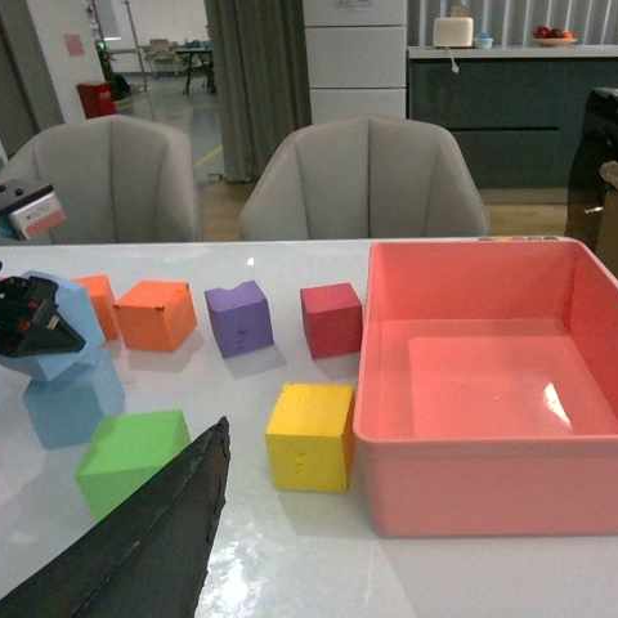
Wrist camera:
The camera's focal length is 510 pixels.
the pink bin located at 507,489 distance from fingertips: 273 millimeters
